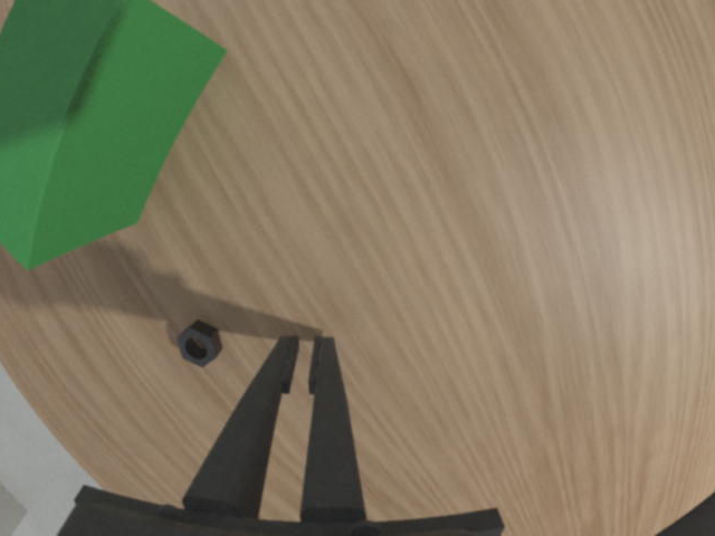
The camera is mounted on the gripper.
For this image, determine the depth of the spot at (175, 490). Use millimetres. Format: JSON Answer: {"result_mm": 179}
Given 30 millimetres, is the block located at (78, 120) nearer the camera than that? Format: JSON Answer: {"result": false}
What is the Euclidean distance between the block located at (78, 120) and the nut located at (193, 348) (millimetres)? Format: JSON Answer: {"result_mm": 104}
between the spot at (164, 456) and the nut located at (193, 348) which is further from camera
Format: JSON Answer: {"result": "spot at (164, 456)"}
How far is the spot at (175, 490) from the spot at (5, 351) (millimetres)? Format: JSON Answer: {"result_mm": 144}
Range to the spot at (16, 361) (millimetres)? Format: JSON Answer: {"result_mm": 155}
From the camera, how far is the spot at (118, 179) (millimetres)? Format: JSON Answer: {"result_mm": 96}
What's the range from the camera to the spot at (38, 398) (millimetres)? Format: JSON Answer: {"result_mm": 163}
